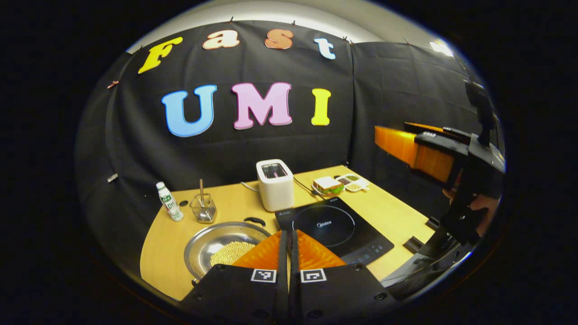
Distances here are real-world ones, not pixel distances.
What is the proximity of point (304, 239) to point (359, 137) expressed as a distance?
109.5cm

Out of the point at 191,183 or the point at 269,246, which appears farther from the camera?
the point at 191,183

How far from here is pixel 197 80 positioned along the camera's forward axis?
543mm

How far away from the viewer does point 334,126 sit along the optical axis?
96.6cm

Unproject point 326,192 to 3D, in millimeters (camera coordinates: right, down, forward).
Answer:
(167, 137, 607)

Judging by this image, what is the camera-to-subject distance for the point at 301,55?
2.245 ft

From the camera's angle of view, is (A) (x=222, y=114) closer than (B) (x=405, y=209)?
No

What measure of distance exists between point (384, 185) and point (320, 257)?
120.9cm

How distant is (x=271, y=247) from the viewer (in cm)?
10.1

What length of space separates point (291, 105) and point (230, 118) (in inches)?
14.55

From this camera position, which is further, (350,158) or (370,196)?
(350,158)

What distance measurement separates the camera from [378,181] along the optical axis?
38.98 inches

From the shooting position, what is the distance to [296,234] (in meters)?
0.125

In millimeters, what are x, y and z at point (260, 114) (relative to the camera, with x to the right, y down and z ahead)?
(-157, -321, 760)

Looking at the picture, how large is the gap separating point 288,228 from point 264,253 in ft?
1.084

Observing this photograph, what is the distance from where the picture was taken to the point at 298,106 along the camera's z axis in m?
0.817

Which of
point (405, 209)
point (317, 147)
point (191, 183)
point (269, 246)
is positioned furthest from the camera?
point (317, 147)

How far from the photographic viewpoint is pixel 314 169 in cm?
102.1

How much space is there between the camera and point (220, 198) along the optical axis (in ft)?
2.134

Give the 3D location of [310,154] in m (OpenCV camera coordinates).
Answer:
(0.151, -0.077, 0.969)

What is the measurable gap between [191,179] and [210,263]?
0.624m

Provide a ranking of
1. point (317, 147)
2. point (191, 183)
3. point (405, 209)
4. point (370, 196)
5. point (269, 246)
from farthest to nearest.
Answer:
1. point (317, 147)
2. point (191, 183)
3. point (370, 196)
4. point (405, 209)
5. point (269, 246)

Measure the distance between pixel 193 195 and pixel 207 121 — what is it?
474mm
